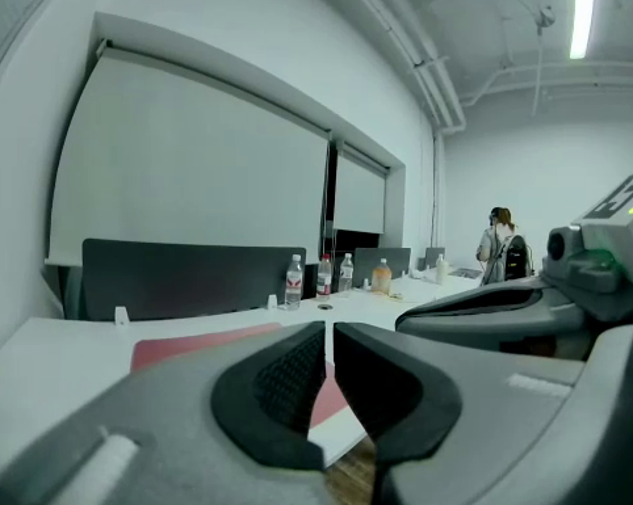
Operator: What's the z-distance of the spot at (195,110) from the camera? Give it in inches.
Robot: 25.0 inches
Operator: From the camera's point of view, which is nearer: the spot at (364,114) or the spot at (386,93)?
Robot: the spot at (364,114)
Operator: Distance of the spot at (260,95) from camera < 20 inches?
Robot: no
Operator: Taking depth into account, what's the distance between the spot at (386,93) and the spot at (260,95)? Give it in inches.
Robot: 46.7 inches
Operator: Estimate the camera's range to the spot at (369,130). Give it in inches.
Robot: 47.0 inches
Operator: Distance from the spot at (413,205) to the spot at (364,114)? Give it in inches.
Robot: 41.2 inches
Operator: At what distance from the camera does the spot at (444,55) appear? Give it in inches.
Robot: 44.8 inches
